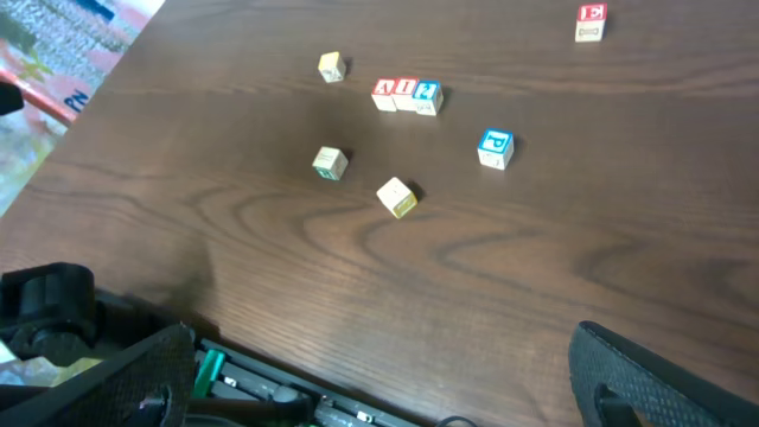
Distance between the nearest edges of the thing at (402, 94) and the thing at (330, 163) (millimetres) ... 99
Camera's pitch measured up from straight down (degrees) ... 34
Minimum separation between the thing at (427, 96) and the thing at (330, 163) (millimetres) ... 112
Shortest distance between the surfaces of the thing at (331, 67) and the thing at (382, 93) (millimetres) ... 90
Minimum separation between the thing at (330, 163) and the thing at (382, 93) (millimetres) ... 88
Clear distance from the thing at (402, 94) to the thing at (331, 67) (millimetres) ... 94
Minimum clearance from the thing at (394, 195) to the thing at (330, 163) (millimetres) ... 80
